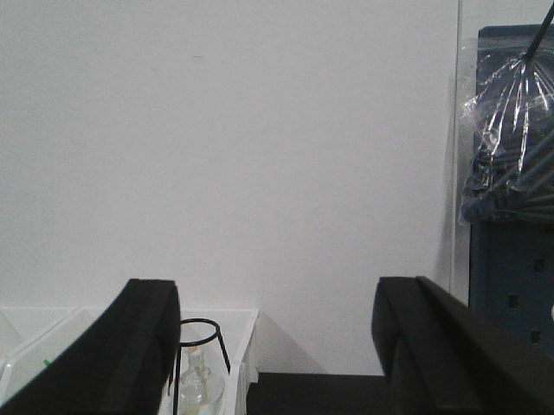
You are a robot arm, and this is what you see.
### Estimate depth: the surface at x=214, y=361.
~62.8 centimetres

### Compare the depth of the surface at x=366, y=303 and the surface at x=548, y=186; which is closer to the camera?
the surface at x=548, y=186

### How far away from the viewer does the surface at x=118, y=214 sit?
~72.8 centimetres

